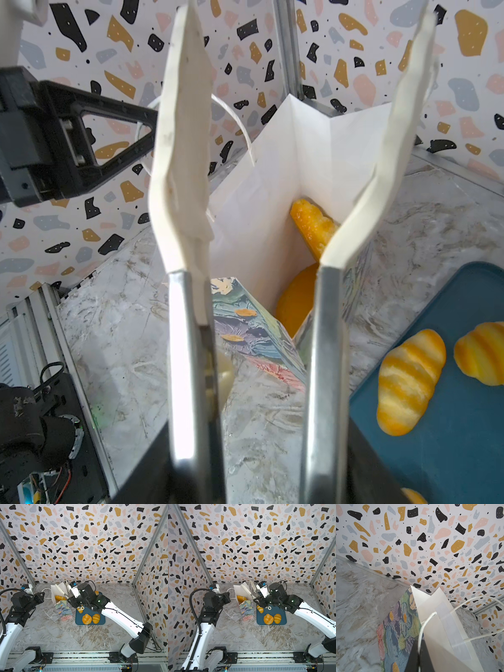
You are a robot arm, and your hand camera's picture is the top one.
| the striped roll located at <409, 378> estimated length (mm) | 128 |
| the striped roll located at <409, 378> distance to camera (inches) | 13.2 |
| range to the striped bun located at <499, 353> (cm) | 31.9 |
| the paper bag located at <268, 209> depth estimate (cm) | 29.9 |
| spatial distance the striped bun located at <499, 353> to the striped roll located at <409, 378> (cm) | 10.1 |
